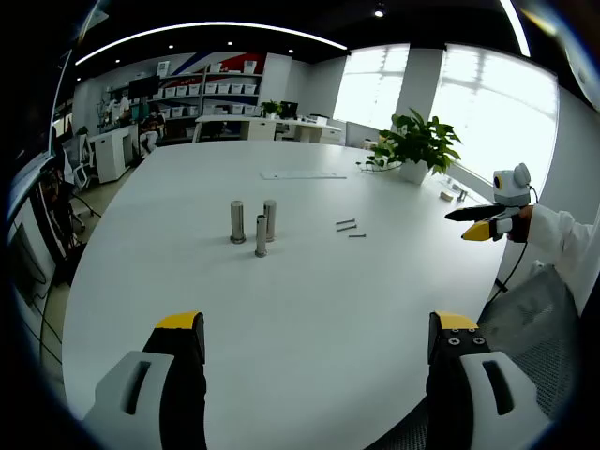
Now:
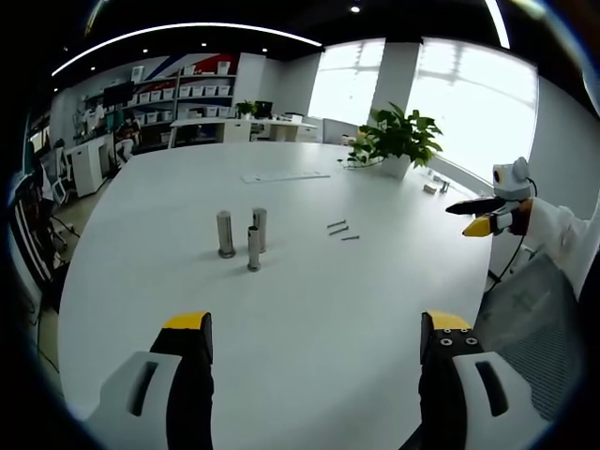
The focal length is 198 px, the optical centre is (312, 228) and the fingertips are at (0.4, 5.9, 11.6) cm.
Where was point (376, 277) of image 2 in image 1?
[378, 275]
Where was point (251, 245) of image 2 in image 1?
[259, 232]
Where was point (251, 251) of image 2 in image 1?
[259, 238]
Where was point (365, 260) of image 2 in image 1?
[371, 258]
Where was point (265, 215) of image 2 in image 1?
[275, 206]
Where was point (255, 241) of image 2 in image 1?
[262, 228]
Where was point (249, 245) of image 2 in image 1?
[257, 232]
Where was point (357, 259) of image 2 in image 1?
[364, 256]
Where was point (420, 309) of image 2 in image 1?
[426, 310]
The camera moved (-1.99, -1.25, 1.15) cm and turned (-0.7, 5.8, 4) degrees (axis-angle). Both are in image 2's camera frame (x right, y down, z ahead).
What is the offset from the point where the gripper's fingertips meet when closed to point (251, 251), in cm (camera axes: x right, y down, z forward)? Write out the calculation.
Same point in image 1: (259, 238)
Lens distortion: small
Corrected for the turn = (259, 238) rotated by (0.7, -5.8, -4) degrees = (238, 240)
Parallax in x = 238 - 251 = -13 px
Pixels from centre = 238 - 312 = -74 px
Depth = (focal length * move right - pixels from centre * move ahead) / parallax = (198 * (-1.99) - (-74) * 1.15) / (-13) = (-394.02 - (-85.1)) / (-13) = -308.92 / (-13) = 23.8 cm
Right of the camera ~ -7.6 cm
Down from the camera ~ 2.9 cm
Offset = (right, down, depth) - fingertips = (-7.6, 2.9, 23.8) - (0.4, 5.9, 11.6) = (-8.0, -3.0, 12.2) cm
Between the fingers? no
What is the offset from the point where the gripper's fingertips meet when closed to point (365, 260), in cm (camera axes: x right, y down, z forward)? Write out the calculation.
Same point in image 1: (371, 258)
Lens distortion: small
Corrected for the turn = (371, 258) rotated by (0.7, -5.8, -4) degrees = (351, 251)
Parallax in x = 351 - 365 = -14 px
Pixels from centre = 351 - 312 = 39 px
Depth = (focal length * move right - pixels from centre * move ahead) / parallax = (198 * (-1.99) - 39 * 1.15) / (-14) = (-394.02 - 44.85) / (-14) = -438.87 / (-14) = 31.3 cm
Right of the camera ~ 8.6 cm
Down from the camera ~ 5.1 cm
Offset = (right, down, depth) - fingertips = (8.6, 5.1, 31.3) - (0.4, 5.9, 11.6) = (8.2, -0.8, 19.7) cm
Between the fingers? no
